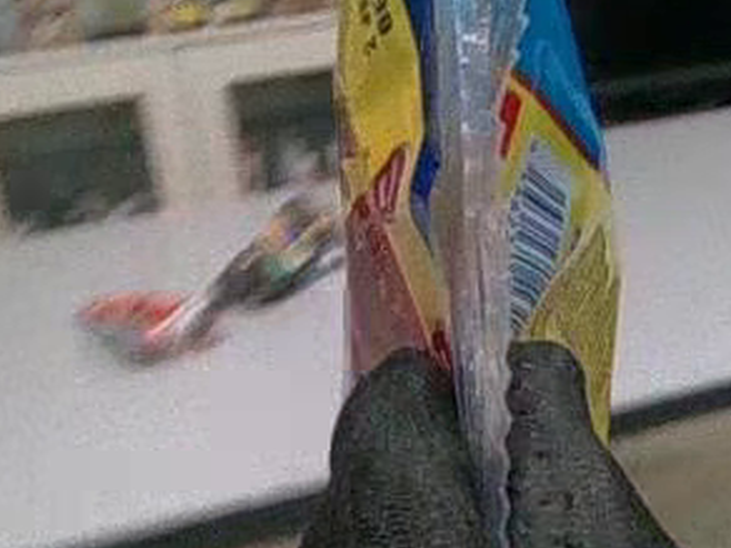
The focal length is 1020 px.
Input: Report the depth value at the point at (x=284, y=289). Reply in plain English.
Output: The depth is 59.6 cm.
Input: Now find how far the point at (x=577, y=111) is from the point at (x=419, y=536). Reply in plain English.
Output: 6.3 cm
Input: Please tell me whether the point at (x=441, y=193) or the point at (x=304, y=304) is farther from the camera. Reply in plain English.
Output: It's the point at (x=304, y=304).
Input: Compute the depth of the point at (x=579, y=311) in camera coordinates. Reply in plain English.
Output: Somewhere near 11.9 cm.
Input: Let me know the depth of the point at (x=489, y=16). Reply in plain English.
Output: About 9.9 cm from the camera.
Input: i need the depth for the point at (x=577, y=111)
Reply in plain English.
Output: I'd say 11.3 cm.
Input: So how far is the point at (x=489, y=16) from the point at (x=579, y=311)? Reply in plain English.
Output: Around 3.8 cm.
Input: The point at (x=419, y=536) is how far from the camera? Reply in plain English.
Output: Roughly 6.5 cm from the viewpoint.
